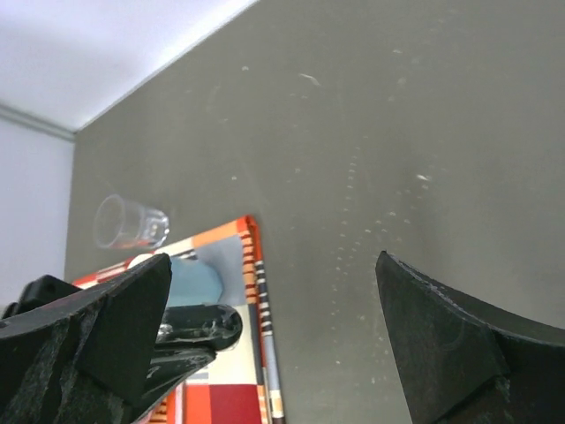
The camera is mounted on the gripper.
Q1. Along the viewing direction, how far away is the spot at (553,212)? (Unit: cm) Number only.
A1. 29.7

Q2. Find the distance between the spot at (51,53) and the camera. (Unit: cm) Number only.
A2. 67.4

Q3. I need the actual distance from the spot at (344,402) to the spot at (354,246), not the on-screen one. (Unit: cm) Number only.
A3. 16.7

Q4. I want to know how far the spot at (51,53) is from the spot at (458,263). (Unit: cm) Number only.
A4. 80.1

